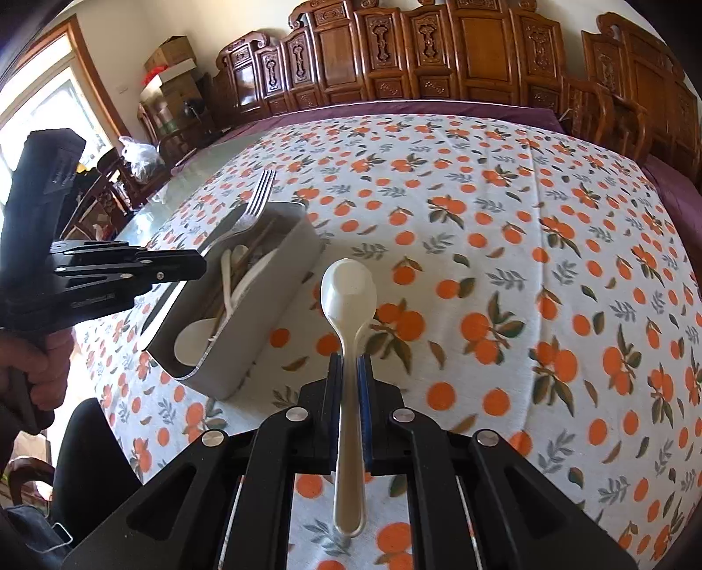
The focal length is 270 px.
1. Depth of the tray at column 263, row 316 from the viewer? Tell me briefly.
Roughly 233 mm.
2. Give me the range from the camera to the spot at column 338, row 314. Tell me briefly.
The depth is 138 mm.
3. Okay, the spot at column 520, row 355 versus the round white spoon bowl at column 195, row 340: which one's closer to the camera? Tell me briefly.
The spot at column 520, row 355, I think.
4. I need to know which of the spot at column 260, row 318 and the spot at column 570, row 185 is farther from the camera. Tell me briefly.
The more distant is the spot at column 570, row 185.
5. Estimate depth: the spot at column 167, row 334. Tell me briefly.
I'd say 252 mm.
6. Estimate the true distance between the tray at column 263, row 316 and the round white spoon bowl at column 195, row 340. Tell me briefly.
Estimated: 79 mm.
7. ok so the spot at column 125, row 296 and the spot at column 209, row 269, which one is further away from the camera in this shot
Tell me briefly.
The spot at column 209, row 269 is farther.
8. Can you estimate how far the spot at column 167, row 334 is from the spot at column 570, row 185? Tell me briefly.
approx 559 mm
